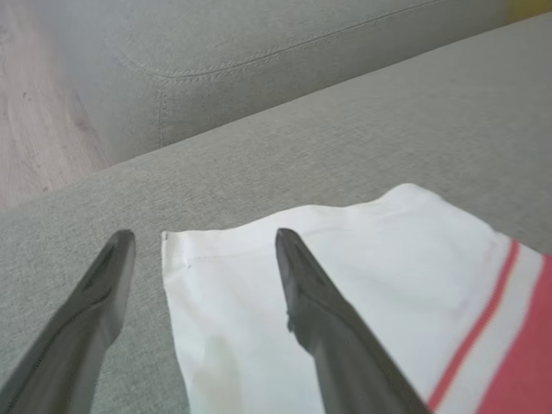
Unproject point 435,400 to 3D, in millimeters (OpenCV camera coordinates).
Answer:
(54, 67, 131)

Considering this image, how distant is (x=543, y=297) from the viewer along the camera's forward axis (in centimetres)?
15.8

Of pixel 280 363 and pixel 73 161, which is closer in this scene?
pixel 280 363

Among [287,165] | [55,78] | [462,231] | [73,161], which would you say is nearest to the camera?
[462,231]

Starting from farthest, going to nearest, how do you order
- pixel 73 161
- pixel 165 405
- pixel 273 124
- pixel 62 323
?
pixel 73 161, pixel 273 124, pixel 165 405, pixel 62 323

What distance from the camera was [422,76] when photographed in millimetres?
285

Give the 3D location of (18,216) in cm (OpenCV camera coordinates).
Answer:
(-14.8, 0.5, 17.9)

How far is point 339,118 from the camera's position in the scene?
0.245 meters

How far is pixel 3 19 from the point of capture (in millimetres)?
1001

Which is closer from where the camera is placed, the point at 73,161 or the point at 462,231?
the point at 462,231

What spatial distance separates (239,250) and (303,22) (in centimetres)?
30.5

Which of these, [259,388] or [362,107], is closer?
[259,388]

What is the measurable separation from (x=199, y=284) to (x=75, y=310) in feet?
0.280

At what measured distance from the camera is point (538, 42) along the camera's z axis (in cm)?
32.9

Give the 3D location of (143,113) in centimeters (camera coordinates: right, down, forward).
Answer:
(-13.3, -9.5, 34.2)

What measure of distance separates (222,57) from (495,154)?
0.239m

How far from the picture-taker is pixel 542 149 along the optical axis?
22.4 cm

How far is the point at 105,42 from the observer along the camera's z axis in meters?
0.360

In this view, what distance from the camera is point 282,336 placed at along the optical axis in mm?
140

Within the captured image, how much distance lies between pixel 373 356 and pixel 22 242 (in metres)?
0.180

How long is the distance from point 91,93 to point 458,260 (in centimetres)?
44.1

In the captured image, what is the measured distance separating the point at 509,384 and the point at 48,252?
20.2cm

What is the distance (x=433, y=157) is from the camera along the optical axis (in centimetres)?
21.6
